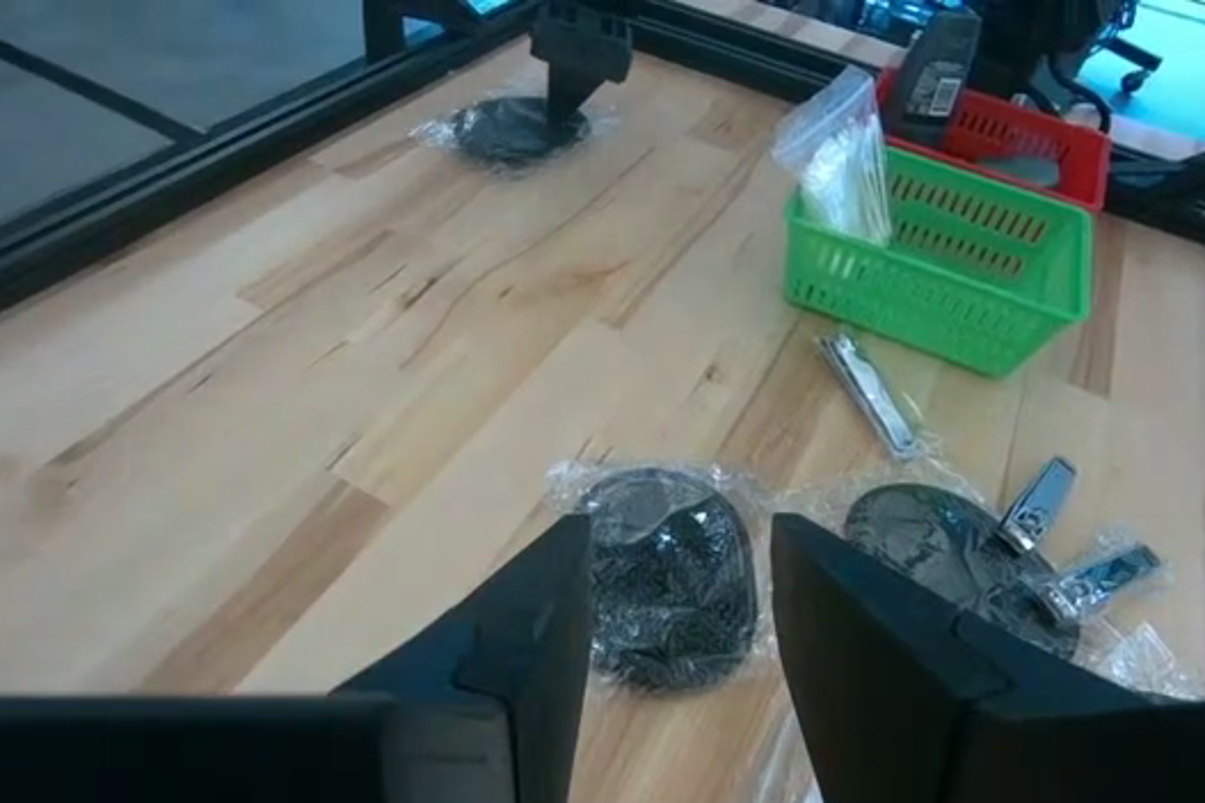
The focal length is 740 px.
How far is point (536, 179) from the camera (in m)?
0.474
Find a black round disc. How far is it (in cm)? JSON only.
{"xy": [506, 133], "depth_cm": 50.2}
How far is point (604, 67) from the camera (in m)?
0.469
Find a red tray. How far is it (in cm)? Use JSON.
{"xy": [998, 129], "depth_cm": 48.9}
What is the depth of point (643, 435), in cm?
34.0
